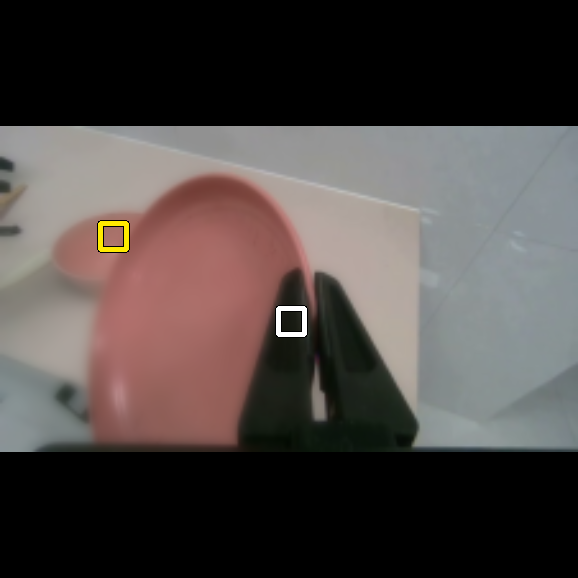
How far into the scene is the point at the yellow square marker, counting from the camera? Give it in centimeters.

46.0 centimeters

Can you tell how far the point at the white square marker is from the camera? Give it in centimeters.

10.6 centimeters

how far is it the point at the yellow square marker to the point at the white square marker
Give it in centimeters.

45.6 centimeters

